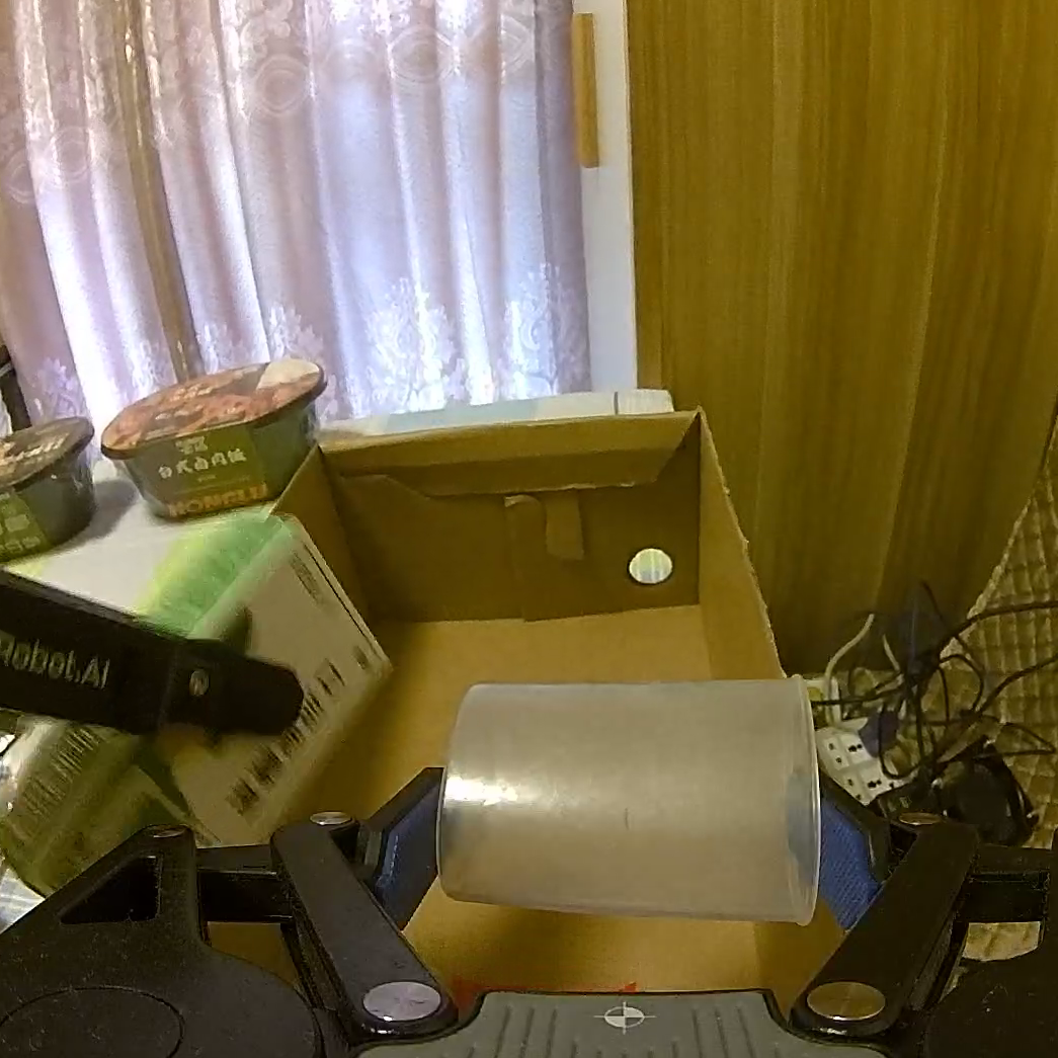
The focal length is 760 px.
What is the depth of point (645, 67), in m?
0.536
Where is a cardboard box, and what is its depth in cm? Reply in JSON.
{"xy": [481, 547], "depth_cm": 43.2}
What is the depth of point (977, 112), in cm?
56.7
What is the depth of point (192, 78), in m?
1.052
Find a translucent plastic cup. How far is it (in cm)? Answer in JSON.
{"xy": [599, 798], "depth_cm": 12.3}
